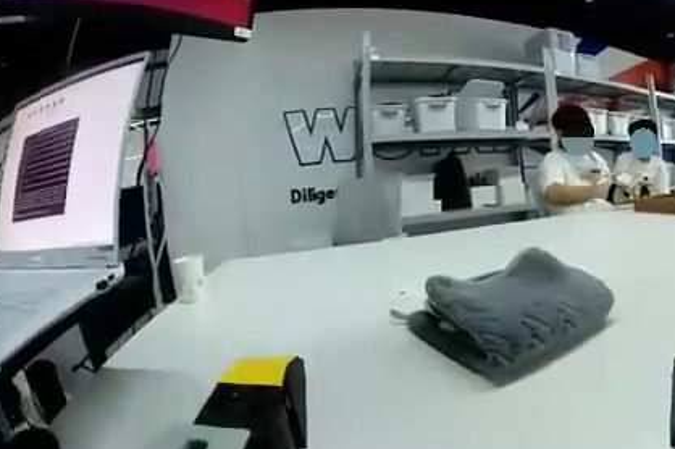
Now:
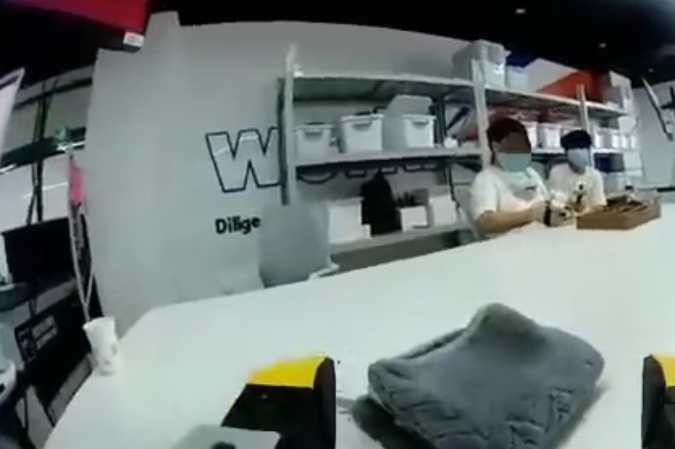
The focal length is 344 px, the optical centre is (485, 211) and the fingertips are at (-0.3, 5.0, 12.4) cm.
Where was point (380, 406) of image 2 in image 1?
[431, 314]
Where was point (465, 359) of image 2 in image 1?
[501, 283]
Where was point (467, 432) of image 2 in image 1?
[489, 320]
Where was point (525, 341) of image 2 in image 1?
[550, 275]
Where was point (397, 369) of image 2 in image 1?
[447, 281]
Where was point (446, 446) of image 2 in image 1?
[471, 328]
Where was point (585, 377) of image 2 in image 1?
[592, 303]
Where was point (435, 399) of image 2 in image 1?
[471, 300]
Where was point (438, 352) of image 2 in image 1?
[481, 282]
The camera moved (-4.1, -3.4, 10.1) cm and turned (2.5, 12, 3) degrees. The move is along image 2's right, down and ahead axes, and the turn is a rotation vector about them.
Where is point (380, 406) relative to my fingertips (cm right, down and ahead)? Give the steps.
In image 1: (431, 314)
Lens distortion: too large to triangulate
Depth ≈ 27.9 cm
Right of the camera ≈ -10.1 cm
Down from the camera ≈ 18.6 cm
From the fingertips = (right, down, depth) - fingertips = (-10.1, 18.6, 27.9) - (-0.3, 5.0, 12.4) = (-9.8, 13.6, 15.5) cm
Between the fingers? no
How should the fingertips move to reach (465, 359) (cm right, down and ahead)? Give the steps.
In image 1: (501, 283)
Lens distortion: too large to triangulate
Depth ≈ 29.3 cm
Right of the camera ≈ -1.8 cm
Down from the camera ≈ 13.5 cm
From the fingertips = (right, down, depth) - fingertips = (-1.8, 13.5, 29.3) - (-0.3, 5.0, 12.4) = (-1.5, 8.5, 16.9) cm
Between the fingers? no
